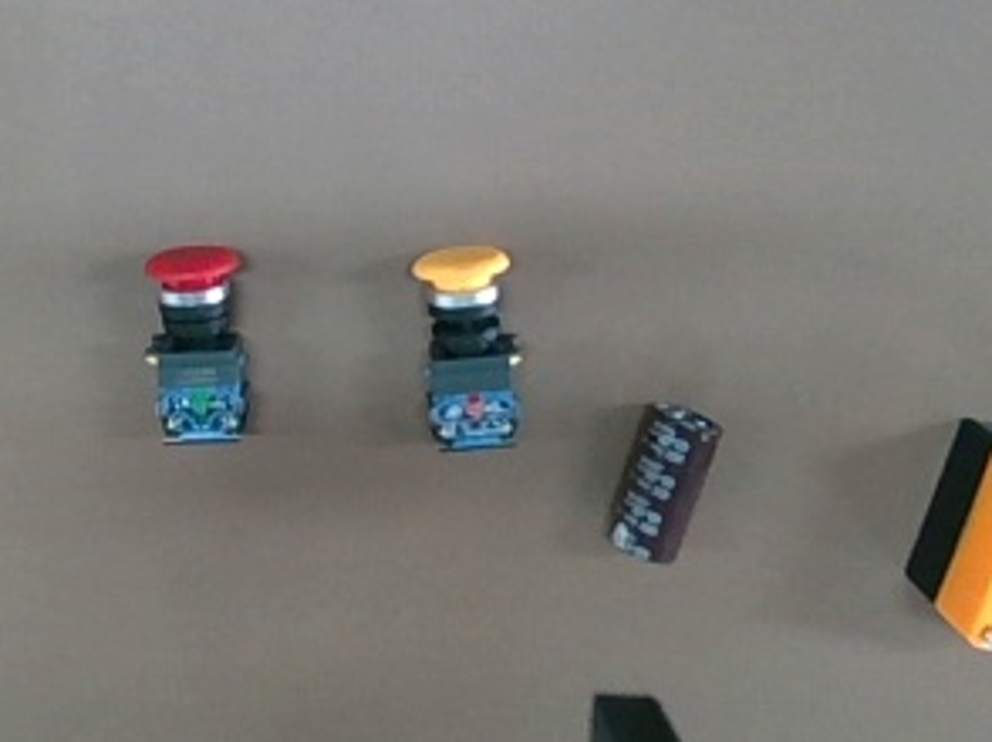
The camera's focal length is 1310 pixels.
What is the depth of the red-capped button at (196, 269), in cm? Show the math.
Actual size ~ 3.7 cm
Opposite edges: (146, 269), (237, 269)
Size in pixels = 237 - 146 = 91 px
Depth = focal length * actual size / size in pixels = 1310 * 3.7 / 91 = 53.3 cm
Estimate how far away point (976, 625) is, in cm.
50.6
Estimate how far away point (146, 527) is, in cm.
57.6
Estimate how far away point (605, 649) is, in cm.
57.9
